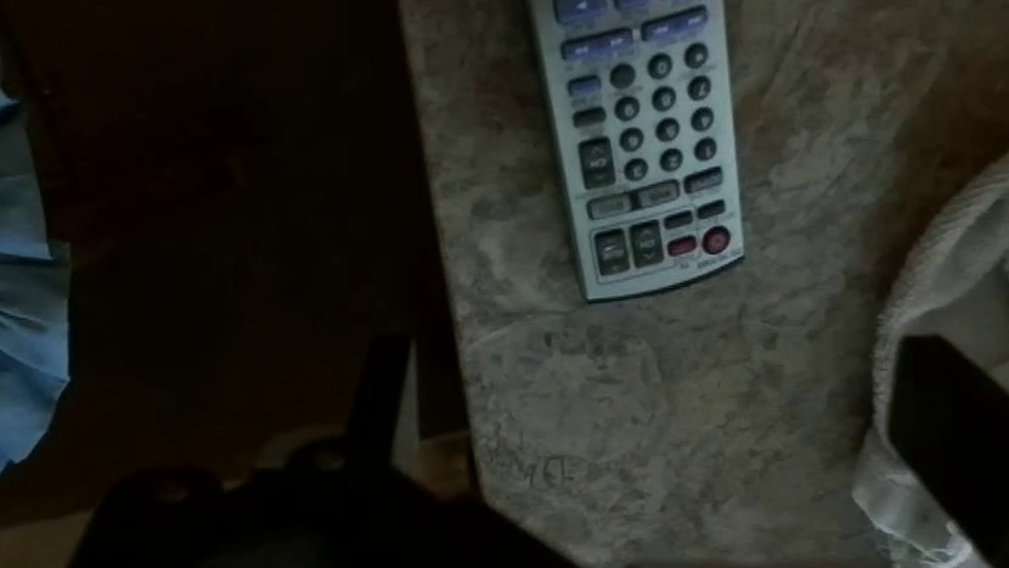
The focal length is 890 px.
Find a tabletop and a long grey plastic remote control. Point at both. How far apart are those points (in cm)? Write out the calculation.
Tabletop: pixel (595, 440), depth ≈ 29.7 cm
Long grey plastic remote control: pixel (642, 80), depth ≈ 23.1 cm
Difference in the image plane ≈ 10.7 cm
Depth difference = 29.7 − 23.1 = 6.6 cm
Total distance = √(difference in the image plane² + depth difference²) = √(10.7² + 6.6²) = 12.6 cm
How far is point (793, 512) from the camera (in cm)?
32.2
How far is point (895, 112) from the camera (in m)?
0.27
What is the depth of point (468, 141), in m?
0.25
